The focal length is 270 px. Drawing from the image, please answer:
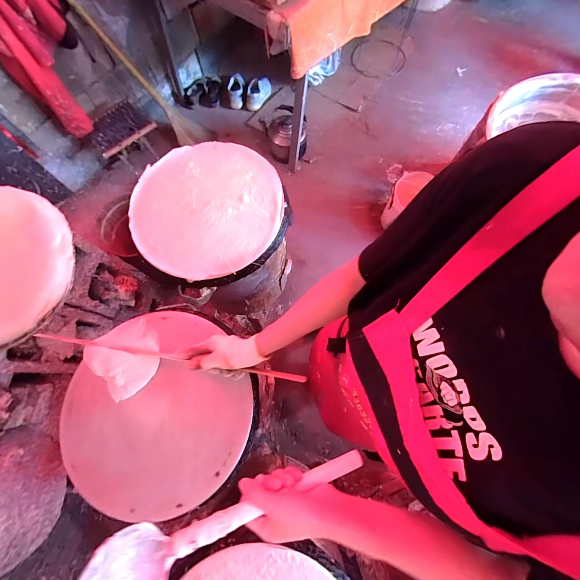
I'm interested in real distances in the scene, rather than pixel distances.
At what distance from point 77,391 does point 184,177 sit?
534 mm

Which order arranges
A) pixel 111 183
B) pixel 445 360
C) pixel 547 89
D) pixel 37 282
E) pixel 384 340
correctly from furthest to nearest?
1. pixel 111 183
2. pixel 547 89
3. pixel 37 282
4. pixel 384 340
5. pixel 445 360

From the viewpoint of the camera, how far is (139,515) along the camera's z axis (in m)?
0.495

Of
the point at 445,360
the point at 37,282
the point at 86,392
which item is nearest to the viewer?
the point at 445,360

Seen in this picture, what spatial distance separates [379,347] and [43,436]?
98.6cm

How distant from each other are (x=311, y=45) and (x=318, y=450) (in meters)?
1.703

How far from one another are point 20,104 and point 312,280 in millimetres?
1624

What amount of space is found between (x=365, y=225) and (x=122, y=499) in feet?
5.184

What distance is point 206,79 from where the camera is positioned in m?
1.927

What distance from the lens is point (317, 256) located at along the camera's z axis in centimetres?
155.5

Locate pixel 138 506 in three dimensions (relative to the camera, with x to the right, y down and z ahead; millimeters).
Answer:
(-281, 400, 502)

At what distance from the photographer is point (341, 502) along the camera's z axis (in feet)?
1.030

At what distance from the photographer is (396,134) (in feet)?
6.118

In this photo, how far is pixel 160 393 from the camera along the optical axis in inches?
21.79

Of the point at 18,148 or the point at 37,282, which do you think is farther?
the point at 18,148

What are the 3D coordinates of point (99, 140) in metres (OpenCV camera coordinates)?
(-1.010, -0.794, 1.440)

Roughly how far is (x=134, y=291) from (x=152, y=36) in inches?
61.42

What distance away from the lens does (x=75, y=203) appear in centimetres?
167.6

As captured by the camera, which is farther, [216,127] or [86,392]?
[216,127]

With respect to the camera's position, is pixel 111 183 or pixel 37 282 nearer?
pixel 37 282

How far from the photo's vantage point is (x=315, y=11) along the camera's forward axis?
0.967m

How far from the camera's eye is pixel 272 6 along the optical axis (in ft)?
2.944

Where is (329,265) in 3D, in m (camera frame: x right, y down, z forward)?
(0.227, -0.138, 1.556)
